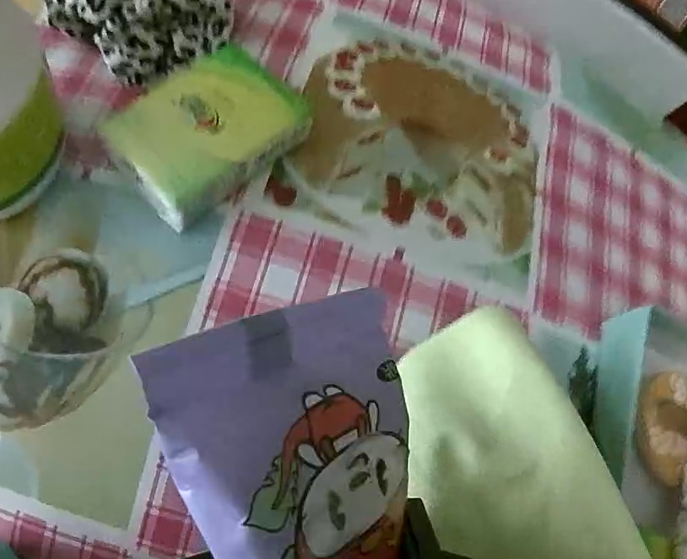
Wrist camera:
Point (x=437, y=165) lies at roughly 21.5 centimetres from the camera.
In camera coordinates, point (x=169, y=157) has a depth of 16.1 centimetres.
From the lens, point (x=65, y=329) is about 15.5 centimetres away.
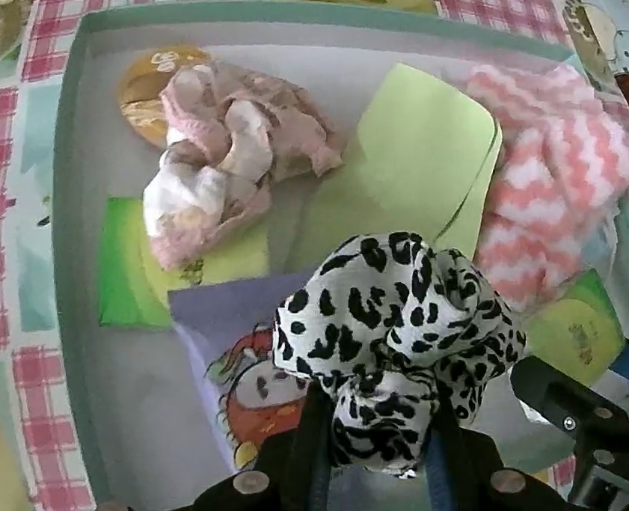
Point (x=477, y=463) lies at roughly 7.8 centimetres from the camera.
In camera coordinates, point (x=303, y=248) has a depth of 19.3 centimetres.
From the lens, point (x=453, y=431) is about 8.8 centimetres away.
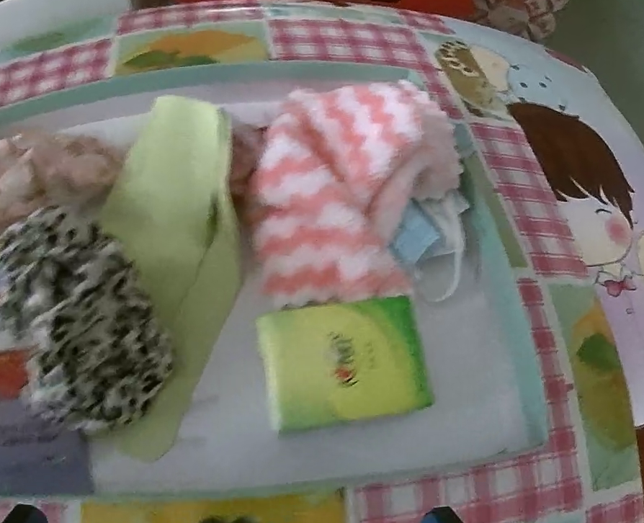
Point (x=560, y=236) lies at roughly 25.2 centimetres from the camera.
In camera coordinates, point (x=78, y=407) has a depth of 13.3 centimetres.
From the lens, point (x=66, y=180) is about 18.3 centimetres away.
